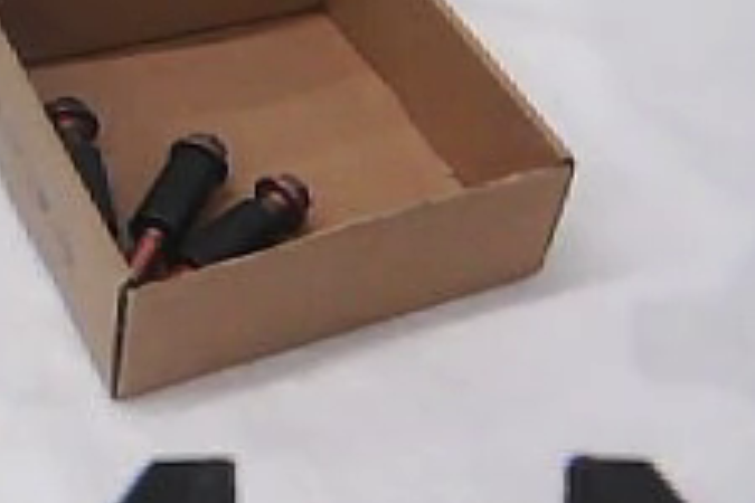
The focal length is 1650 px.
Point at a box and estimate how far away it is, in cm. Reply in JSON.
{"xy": [320, 256], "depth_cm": 46.7}
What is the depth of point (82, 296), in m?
0.47
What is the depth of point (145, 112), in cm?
55.7
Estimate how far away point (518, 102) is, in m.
0.52
